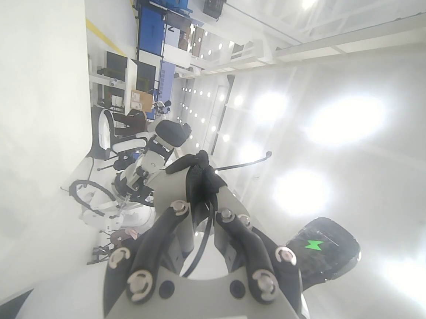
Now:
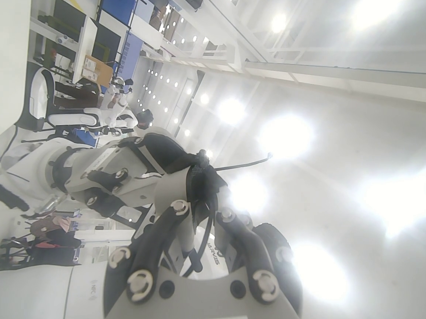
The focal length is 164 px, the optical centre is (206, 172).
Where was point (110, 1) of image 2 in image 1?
[145, 40]
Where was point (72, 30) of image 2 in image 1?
[119, 73]
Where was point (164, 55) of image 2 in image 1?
[194, 71]
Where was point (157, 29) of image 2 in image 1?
[185, 50]
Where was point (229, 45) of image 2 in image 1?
[256, 40]
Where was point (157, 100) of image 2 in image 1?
[194, 113]
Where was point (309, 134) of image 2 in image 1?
[373, 109]
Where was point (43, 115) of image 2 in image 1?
[108, 146]
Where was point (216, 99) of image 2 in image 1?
[251, 98]
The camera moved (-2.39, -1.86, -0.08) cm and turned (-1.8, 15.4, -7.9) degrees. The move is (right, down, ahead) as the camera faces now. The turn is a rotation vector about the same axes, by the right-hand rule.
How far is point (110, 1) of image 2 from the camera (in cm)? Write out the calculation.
In image 1: (145, 40)
Lens distortion: small
With the camera's turn undone = (145, 40) rotated by (1.8, -15.4, 7.9) degrees = (109, 0)
Parallax in x = 109 - 110 = -1 px, too small to triangulate
Depth ~ 422.0 cm
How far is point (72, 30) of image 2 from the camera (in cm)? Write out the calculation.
In image 1: (119, 73)
Lens distortion: small
With the camera's turn undone = (119, 73) rotated by (1.8, -15.4, 7.9) degrees = (68, 28)
Parallax in x = 68 - 72 = -4 px, too small to triangulate
Depth ~ 222.3 cm
